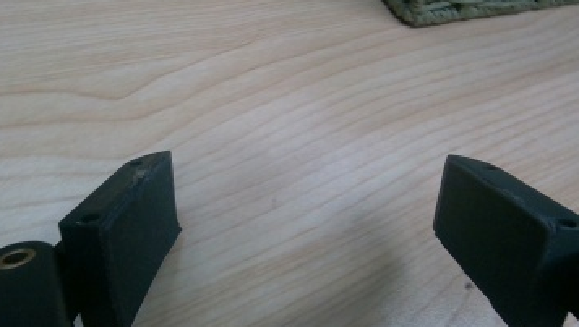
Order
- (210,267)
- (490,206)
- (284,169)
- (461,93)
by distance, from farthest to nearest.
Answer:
1. (461,93)
2. (284,169)
3. (210,267)
4. (490,206)

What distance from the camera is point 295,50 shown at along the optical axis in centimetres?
15.2

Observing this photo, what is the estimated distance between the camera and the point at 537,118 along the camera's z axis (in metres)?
0.158

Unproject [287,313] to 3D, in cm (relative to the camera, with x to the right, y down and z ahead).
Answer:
(-0.1, 4.2, 9.7)

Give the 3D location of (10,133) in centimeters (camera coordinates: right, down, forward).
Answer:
(-9.0, -1.0, 10.9)

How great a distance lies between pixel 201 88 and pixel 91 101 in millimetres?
39

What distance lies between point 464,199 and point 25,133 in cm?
13.1

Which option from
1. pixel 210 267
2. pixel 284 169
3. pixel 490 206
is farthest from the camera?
pixel 284 169

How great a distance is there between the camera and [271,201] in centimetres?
11.4

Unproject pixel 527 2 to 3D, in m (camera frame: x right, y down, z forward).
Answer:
(0.130, -0.088, 0.196)

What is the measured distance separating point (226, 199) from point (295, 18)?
9.7cm

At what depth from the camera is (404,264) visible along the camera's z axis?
111 mm

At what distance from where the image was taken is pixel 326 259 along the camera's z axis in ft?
0.352

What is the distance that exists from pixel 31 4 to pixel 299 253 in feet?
0.479

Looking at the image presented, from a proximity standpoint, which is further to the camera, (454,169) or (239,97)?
(239,97)

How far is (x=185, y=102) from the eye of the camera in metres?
0.127

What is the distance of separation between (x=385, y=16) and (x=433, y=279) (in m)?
0.127

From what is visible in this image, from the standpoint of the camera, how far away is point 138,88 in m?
0.127

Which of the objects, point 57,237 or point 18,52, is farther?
point 18,52

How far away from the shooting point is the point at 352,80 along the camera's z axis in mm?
149

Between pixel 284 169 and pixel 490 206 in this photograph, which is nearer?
pixel 490 206

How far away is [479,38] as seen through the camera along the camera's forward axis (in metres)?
0.182

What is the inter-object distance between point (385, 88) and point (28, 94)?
13.5 cm
